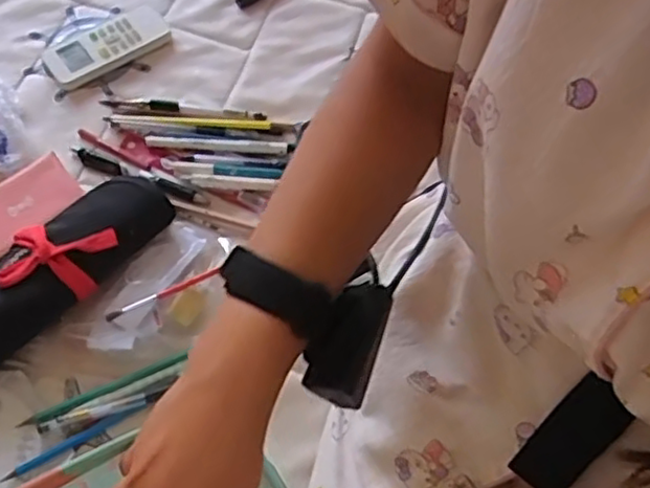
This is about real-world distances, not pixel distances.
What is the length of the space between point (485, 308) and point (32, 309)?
350 mm

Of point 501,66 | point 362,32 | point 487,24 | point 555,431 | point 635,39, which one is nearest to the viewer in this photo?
point 635,39

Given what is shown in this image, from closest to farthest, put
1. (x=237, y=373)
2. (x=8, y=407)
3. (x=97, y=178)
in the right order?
(x=237, y=373), (x=8, y=407), (x=97, y=178)

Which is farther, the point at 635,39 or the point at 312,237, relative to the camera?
the point at 312,237

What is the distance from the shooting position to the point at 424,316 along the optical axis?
0.450 meters

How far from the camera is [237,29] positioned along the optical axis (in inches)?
29.54

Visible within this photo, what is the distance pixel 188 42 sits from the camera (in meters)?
0.732

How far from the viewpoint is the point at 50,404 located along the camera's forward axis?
53.8cm

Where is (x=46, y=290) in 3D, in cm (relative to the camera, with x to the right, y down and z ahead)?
(-22.2, 3.7, 54.2)

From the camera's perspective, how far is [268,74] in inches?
28.15

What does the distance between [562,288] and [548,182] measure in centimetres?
6.4

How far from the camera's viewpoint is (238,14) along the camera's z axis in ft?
2.494

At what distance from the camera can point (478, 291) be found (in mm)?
413

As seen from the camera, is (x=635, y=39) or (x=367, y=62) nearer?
(x=635, y=39)

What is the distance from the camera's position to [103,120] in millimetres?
669

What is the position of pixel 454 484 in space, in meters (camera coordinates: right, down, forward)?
(0.074, 0.137, 0.396)

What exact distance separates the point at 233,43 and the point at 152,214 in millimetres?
247

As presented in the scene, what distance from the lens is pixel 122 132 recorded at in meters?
0.666

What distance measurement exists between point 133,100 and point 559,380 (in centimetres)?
49.3

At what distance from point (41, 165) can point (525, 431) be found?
470 millimetres

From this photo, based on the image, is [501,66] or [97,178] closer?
[501,66]

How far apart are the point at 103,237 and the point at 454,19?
1.162 feet

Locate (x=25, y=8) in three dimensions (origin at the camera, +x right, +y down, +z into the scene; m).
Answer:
(-0.327, -0.256, 0.743)
